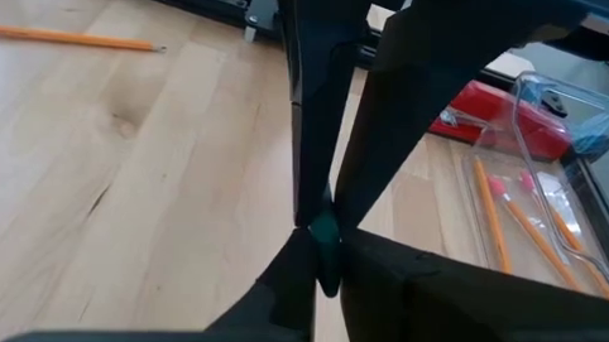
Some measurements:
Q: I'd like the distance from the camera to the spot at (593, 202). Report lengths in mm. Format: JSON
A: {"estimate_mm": 474}
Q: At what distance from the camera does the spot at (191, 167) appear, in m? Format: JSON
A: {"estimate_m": 0.34}
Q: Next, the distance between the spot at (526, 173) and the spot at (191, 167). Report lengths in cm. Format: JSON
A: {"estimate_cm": 38}
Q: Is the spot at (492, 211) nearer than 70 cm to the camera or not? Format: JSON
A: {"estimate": true}
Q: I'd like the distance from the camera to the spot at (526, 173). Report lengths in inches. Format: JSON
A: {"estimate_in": 19}
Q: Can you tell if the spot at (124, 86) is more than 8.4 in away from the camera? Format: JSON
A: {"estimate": true}
